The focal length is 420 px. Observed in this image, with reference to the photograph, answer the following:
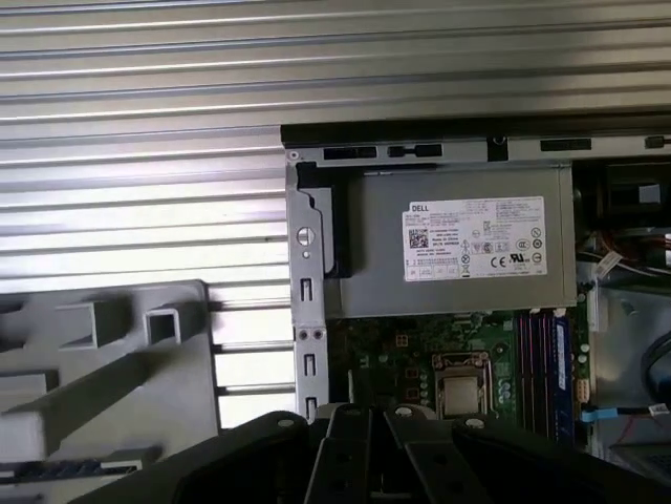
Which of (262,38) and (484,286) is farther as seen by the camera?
(262,38)

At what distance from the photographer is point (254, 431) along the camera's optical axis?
4.03 inches

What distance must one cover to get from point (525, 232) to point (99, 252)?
1.173ft

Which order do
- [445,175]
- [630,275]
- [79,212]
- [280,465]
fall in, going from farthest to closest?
1. [79,212]
2. [630,275]
3. [445,175]
4. [280,465]

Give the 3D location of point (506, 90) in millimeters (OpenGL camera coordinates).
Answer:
(153, 148, -369)

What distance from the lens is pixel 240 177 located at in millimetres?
376

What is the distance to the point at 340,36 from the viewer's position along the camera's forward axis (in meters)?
0.370

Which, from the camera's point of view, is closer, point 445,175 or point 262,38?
point 445,175

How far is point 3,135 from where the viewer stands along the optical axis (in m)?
0.378

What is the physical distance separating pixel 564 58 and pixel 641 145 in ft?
0.655

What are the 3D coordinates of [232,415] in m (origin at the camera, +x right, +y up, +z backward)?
(-0.096, -0.147, -0.381)

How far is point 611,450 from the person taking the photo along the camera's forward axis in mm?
383

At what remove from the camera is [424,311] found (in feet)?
0.737

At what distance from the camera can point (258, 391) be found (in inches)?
15.01

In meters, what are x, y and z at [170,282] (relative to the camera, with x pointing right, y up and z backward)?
(-0.151, -0.024, -0.377)

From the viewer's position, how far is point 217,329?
1.247 ft

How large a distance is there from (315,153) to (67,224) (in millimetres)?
291

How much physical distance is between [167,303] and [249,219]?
4.12 inches

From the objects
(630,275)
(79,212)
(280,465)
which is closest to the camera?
(280,465)

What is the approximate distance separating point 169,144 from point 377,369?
0.276 metres

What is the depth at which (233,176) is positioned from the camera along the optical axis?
14.80 inches

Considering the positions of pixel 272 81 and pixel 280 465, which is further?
pixel 272 81
